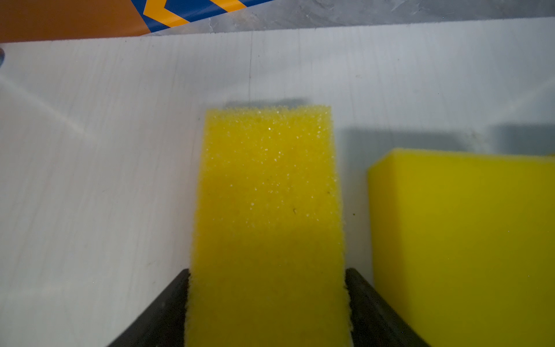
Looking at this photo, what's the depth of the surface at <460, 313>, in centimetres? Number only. 6.8
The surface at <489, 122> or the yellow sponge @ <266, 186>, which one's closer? yellow sponge @ <266, 186>
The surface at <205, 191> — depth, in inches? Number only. 3.6
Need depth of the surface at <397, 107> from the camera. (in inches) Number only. 4.9
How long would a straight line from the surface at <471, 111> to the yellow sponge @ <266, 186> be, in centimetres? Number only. 13.7
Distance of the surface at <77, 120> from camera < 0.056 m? no
